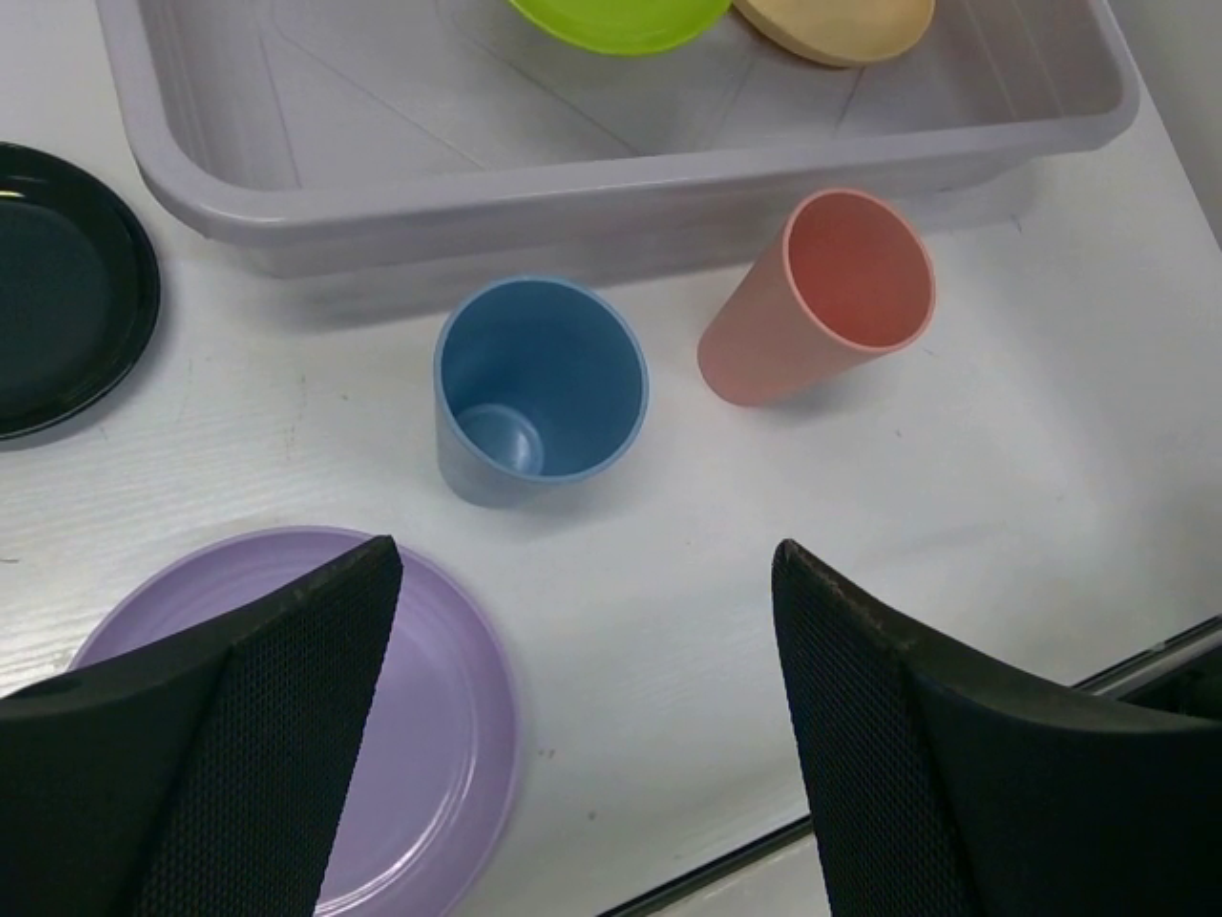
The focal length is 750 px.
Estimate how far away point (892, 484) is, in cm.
49.4
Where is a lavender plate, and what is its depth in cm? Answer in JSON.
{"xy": [411, 707], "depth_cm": 36.7}
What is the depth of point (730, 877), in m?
0.395
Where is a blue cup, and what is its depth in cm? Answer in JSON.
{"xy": [541, 392], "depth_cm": 39.5}
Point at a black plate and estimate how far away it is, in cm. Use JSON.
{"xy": [58, 287], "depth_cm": 35.8}
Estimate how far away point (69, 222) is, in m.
0.365
